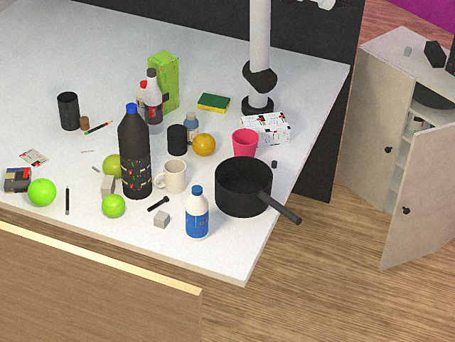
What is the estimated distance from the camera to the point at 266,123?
2265 millimetres

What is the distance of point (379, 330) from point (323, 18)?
3.874ft

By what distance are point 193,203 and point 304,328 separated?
3.231 ft

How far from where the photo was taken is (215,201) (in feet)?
6.761

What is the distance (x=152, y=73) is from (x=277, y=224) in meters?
1.110

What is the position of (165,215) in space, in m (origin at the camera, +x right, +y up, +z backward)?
(-0.176, -0.126, -1.974)

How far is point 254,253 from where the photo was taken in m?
1.922

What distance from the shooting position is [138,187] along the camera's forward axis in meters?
2.034

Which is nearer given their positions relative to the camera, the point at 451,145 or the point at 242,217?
the point at 242,217

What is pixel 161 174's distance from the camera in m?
2.051

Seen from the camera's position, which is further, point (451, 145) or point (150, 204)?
point (451, 145)

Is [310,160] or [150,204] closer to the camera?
[150,204]

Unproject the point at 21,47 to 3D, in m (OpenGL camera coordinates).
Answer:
(-0.791, 0.474, -2.681)

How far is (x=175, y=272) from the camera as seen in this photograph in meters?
2.806

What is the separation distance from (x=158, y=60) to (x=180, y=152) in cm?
31.5

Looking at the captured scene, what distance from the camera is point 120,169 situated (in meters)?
2.092

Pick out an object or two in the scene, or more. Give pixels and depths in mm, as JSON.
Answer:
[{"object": "card", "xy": [34, 157], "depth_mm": 2195}, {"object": "cylinder", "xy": [177, 140], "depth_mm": 2179}]

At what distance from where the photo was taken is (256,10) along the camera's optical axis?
2124 mm
